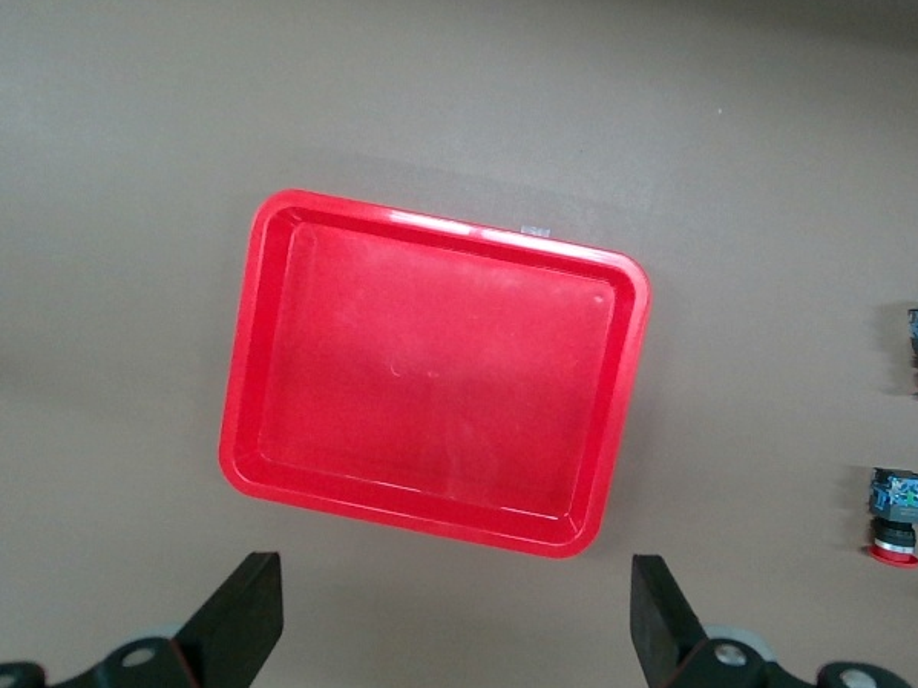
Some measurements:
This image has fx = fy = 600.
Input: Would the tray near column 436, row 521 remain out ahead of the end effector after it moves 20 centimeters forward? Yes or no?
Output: yes
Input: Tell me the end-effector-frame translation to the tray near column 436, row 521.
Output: The TCP reaches the tray near column 436, row 521 after a tool-frame translation of 1.6 inches left, 4.7 inches down and 13.1 inches forward.
